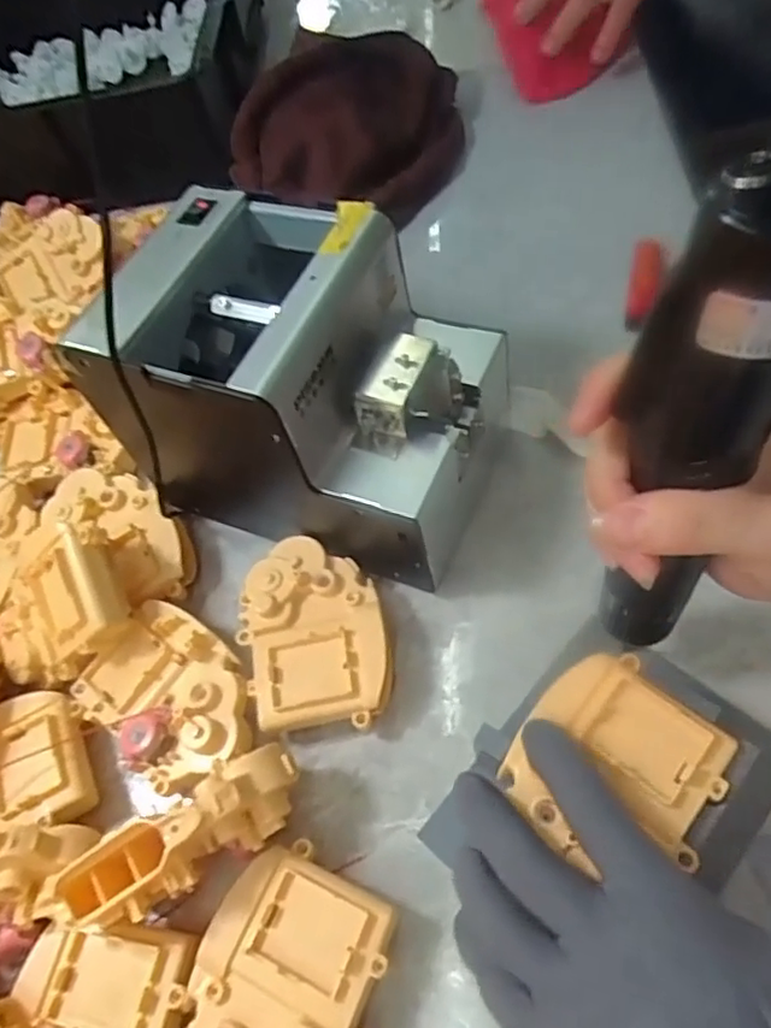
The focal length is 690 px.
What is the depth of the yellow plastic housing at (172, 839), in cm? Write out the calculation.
Endpoints: (35, 913), (290, 757)
True span: about 12.4 cm
Apparent span = sqrt((290 - 35)^2 + (913 - 757)^2) = 299 px
Depth = focal length * true span / apparent span = 690 * 12.4 / 299 = 28.6 cm
